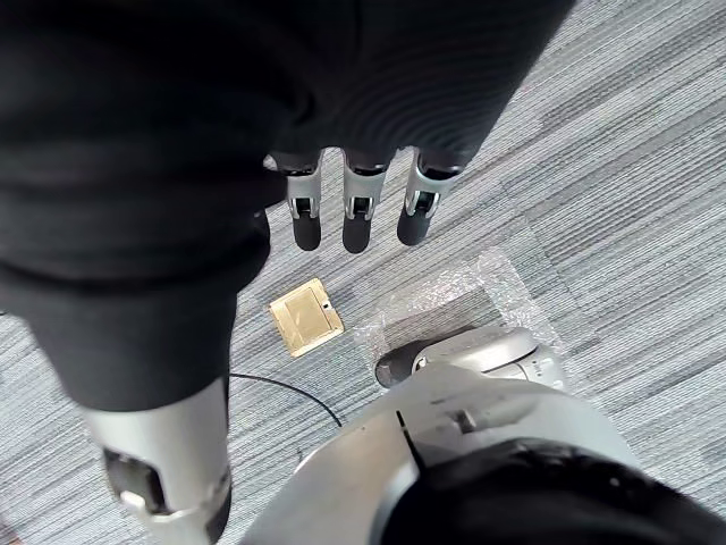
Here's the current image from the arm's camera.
If the black garment at (x=144, y=110) were nudged away from the picture's centre line, which way would it travel, left or right?
left
A vertical line starts at the photo's centre and slides sideways. To cross the black garment at (x=144, y=110) before reaching a side edge, which way should it slide, right or left?
left
